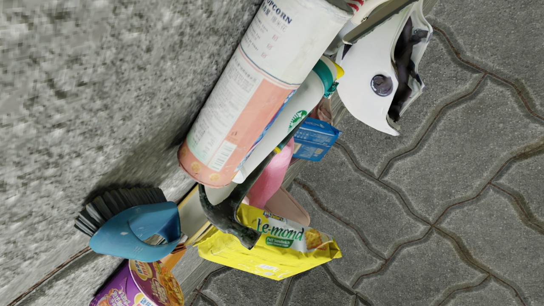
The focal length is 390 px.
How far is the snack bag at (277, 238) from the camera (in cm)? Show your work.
Edge pixels: (195, 244), (341, 256)
True span parallel to the image plane ≈ 27.1 cm
Span in pixels = √((341 - 195)² + (256 - 244)²) = 146 px
Depth = focal length × true span / span in pixels = 390 × 27.1 / 146 = 72.4 cm
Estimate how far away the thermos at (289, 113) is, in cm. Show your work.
Edge pixels: (331, 60), (240, 183)
True span parallel to the image plane ≈ 21.4 cm
Span in pixels = √((331 - 240)² + (183 - 60)²) = 153 px
Depth = focal length × true span / span in pixels = 390 × 21.4 / 153 = 54.5 cm
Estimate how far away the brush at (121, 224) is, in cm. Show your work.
Edge pixels: (74, 224), (180, 224)
True span parallel to the image plane ≈ 10.5 cm
Span in pixels = 180 - 74 = 106 px
Depth = focal length × true span / span in pixels = 390 × 10.5 / 106 = 38.6 cm
